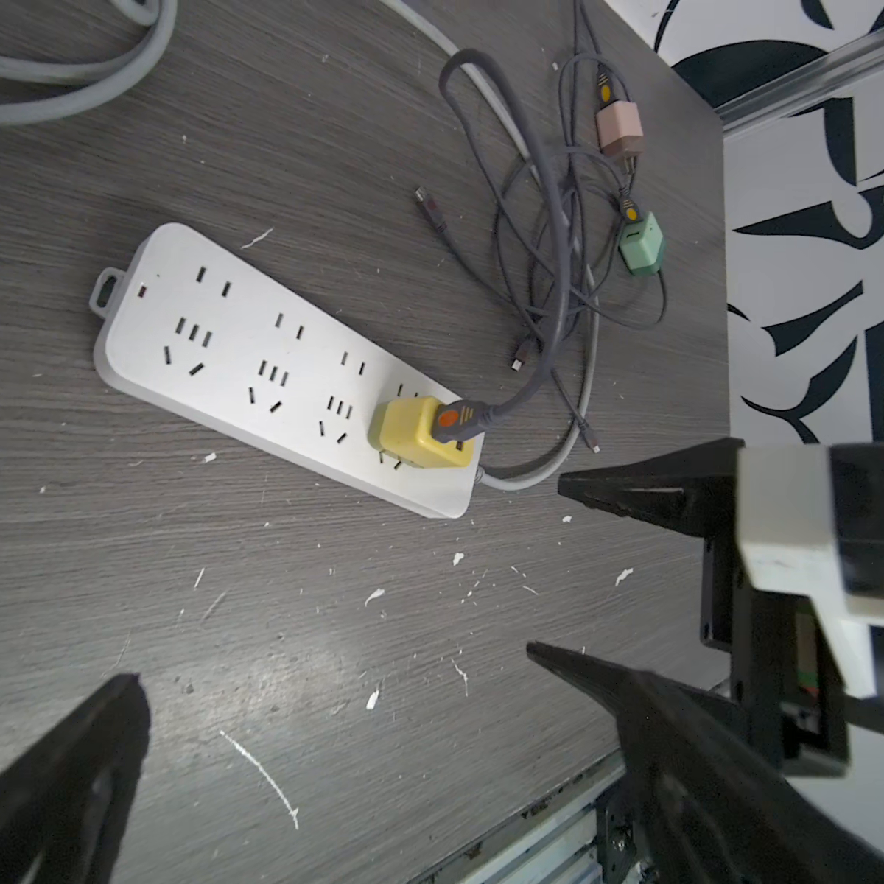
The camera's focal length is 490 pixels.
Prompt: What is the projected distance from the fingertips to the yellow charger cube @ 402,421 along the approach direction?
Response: 6.8 in

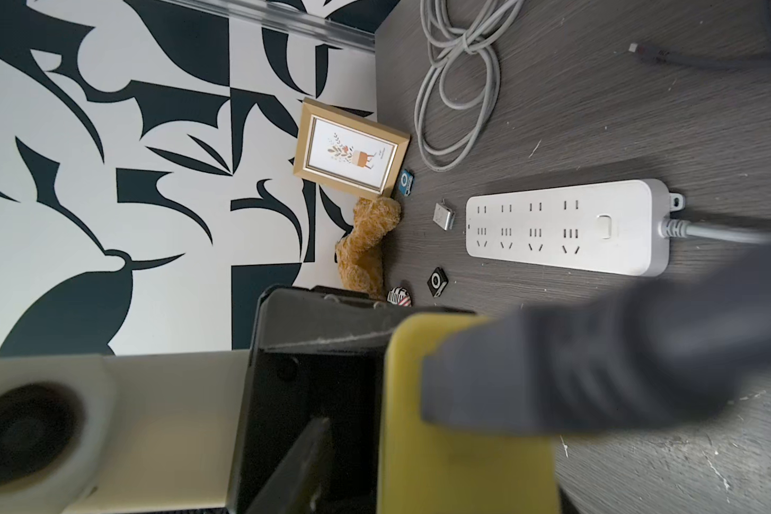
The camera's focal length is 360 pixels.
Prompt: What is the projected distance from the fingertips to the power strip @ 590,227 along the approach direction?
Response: 8.9 in

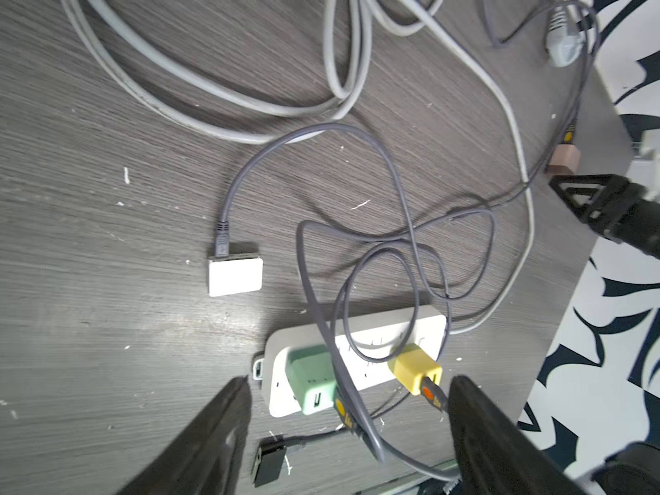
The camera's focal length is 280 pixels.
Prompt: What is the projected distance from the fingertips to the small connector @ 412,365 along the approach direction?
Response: 5.8 in

